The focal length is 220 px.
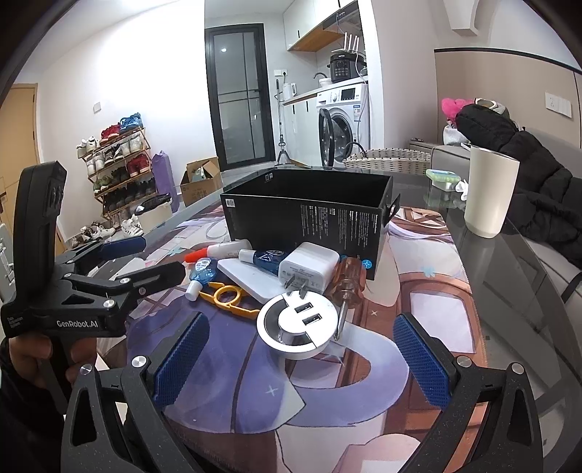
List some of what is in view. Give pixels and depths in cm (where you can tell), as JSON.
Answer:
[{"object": "glass table", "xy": [509, 276]}, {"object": "cream cup", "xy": [489, 190]}, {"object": "round USB hub", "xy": [297, 326], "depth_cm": 15.0}, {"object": "white charger", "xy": [309, 267], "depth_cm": 18.1}, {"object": "yellow clip", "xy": [227, 297], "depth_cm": 20.4}, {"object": "open black box", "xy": [309, 214], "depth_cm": 20.1}]

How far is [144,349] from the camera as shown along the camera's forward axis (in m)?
0.148

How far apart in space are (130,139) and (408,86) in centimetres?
217.6

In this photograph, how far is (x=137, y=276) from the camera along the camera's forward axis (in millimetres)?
115

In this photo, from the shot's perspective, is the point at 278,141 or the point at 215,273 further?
the point at 278,141

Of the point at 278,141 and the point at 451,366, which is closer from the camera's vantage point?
the point at 451,366

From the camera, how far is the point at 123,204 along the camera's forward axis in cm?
155.3

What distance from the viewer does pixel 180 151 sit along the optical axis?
1766mm

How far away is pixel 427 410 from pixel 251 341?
138mm

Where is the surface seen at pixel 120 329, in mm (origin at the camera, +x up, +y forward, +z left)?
(-41, 85, 97)

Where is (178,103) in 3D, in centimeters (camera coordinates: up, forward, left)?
(139.5, 151.0, 115.8)

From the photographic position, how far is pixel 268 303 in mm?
169

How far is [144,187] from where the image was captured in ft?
5.358

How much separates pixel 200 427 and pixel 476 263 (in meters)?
0.318

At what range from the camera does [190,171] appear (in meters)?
1.720

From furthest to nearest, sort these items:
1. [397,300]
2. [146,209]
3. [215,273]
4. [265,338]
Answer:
[146,209]
[215,273]
[397,300]
[265,338]

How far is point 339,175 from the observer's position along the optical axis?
28.3 cm

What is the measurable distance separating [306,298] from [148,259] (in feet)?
0.835
